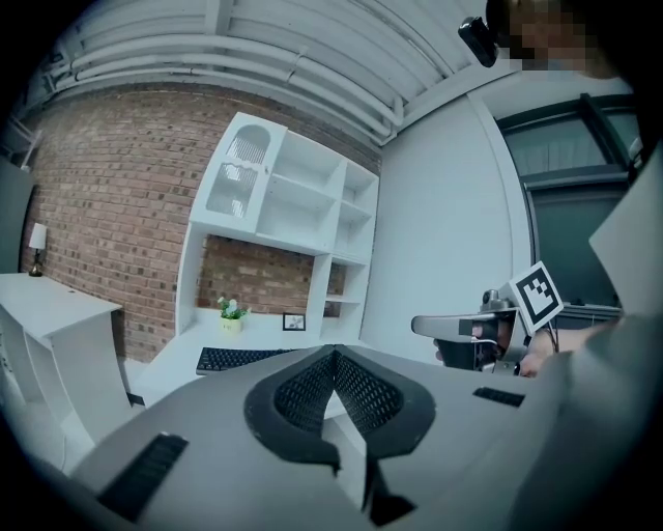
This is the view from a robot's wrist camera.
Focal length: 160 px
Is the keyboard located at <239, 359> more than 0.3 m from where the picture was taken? yes
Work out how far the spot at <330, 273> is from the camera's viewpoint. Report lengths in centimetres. Looks like 120.9 cm.
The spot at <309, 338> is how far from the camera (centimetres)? That's 86.5 cm.
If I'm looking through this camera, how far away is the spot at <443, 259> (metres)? Its depth is about 0.902 m.
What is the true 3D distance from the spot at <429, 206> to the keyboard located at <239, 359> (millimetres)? Looks like 1435 mm.
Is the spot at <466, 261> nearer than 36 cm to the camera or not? no
